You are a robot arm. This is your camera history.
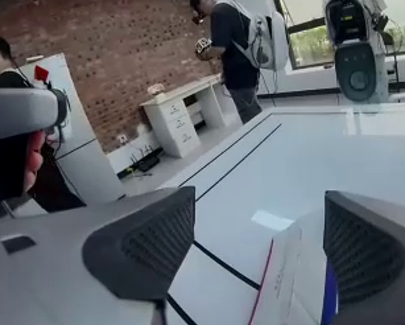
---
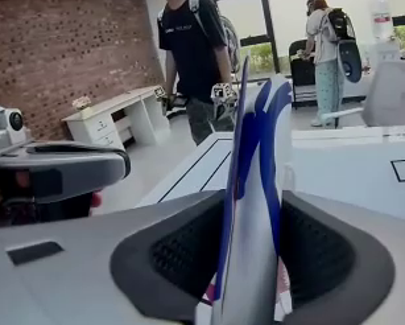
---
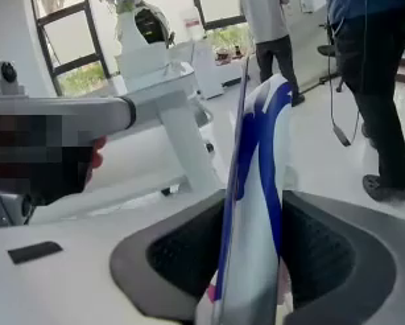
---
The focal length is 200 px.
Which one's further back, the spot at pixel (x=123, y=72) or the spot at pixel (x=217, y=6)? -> The spot at pixel (x=217, y=6)
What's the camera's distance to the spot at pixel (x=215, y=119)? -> Approximately 7.2 feet
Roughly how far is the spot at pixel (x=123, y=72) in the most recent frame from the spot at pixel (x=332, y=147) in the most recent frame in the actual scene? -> Approximately 4.1 feet
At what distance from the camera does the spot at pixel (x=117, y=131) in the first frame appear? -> Approximately 8.7 feet
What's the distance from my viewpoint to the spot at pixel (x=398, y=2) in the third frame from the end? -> Approximately 3.6 feet
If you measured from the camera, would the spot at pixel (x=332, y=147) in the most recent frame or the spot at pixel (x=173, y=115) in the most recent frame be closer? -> The spot at pixel (x=173, y=115) in the most recent frame
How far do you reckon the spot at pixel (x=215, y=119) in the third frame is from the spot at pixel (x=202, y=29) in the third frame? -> Approximately 4.4 feet
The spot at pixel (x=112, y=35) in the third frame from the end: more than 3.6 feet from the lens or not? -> Yes
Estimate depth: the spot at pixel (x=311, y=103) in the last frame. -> Approximately 5.6 feet
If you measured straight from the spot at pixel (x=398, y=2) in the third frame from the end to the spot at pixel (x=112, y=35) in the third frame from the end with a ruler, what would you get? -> Approximately 12.5 feet
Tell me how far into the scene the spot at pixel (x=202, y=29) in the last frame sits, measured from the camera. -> Approximately 7.8 feet
